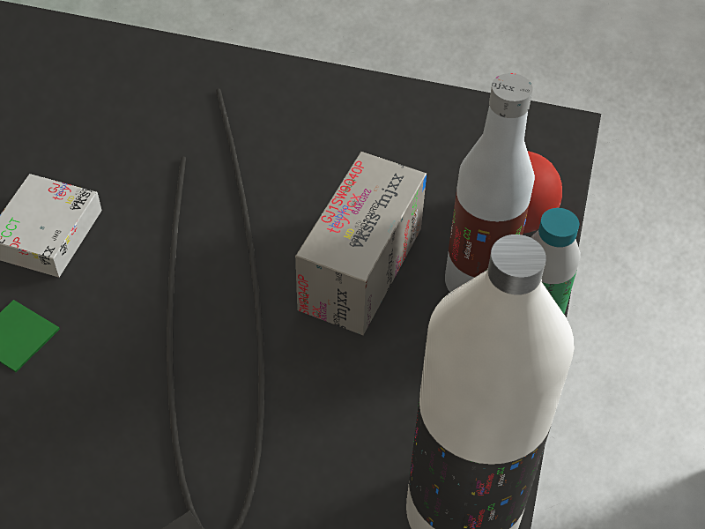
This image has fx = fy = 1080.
Q1. Along the viewing direction, how far away is the box @ x=359, y=242?
(A) 0.899 m
(B) 4.074 m
(C) 1.914 m
(D) 8.674 m
A1. A

Q2. Tell me by how much the spot at x=457, y=158 is farther from the camera than the bottle @ x=492, y=182.
(A) 0.228 m
(B) 0.112 m
A2. A

Q3. What's the distance between the box @ x=359, y=242 and the spot at x=481, y=145?
(A) 0.082 m
(B) 0.222 m
(C) 0.367 m
(D) 0.135 m
A3. D

Q4. checking depth order, the spot at x=481, y=145 or the spot at x=425, y=17 nearer the camera?
(A) the spot at x=425, y=17
(B) the spot at x=481, y=145
A4. B

Q5. I need to know: is the spot at x=38, y=330 over 0.7 m from the camera?
(A) No
(B) Yes
A5. B

Q6. is the spot at x=410, y=502 closer than 0.4 m to the camera
(A) Yes
(B) No
A6. B

Q7. Next: the spot at x=467, y=524 or the spot at x=134, y=181, which is closer to the camera?
(A) the spot at x=134, y=181
(B) the spot at x=467, y=524
A7. B

